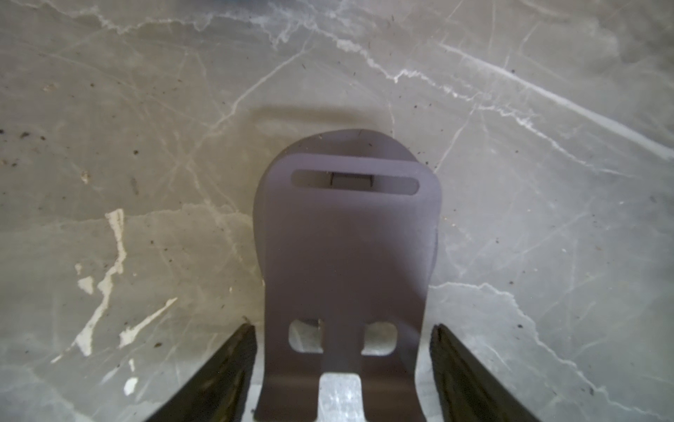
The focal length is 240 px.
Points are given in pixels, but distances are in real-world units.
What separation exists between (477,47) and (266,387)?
16.0 centimetres

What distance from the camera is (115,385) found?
4.02 inches

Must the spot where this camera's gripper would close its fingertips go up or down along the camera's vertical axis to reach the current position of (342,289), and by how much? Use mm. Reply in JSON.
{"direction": "up", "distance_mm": 22}

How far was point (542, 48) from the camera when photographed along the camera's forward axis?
110mm

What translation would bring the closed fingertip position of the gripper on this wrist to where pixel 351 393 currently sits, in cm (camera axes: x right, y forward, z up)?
(0.6, 1.2, -3.0)

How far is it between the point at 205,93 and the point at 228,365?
101 mm

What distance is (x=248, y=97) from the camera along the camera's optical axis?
4.12 inches

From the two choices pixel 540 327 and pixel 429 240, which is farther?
pixel 540 327

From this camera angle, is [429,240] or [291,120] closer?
[429,240]

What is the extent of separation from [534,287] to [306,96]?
13.3 centimetres

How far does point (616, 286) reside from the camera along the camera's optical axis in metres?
0.11

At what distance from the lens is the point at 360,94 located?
107 millimetres

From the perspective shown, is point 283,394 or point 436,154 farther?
point 436,154

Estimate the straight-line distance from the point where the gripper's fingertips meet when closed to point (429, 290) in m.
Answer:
0.04

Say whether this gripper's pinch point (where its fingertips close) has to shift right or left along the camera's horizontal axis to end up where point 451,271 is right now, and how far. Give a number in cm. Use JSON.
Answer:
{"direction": "right", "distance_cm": 5.1}

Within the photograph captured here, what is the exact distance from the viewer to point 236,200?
0.10 m

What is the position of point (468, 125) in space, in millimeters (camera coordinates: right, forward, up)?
(60, 108, 34)

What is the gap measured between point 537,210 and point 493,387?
0.268 feet

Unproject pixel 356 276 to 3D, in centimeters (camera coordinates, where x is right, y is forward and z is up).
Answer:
(0.6, 8.5, -2.4)

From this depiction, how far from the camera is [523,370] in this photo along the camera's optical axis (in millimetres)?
109

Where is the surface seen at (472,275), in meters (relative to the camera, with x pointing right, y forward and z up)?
(0.062, 0.108, -0.030)

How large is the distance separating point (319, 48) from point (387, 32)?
1.25 inches

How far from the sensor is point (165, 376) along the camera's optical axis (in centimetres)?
10.3

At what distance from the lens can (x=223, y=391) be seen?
76 mm

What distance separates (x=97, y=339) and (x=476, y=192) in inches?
7.02
